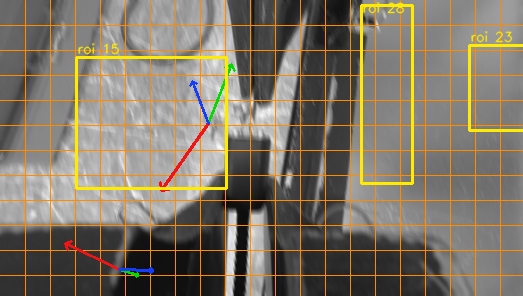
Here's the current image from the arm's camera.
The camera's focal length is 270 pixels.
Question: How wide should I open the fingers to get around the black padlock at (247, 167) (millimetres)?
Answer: 18 millimeters

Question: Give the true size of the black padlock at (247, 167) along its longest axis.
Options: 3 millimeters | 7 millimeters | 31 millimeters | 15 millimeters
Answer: 31 millimeters

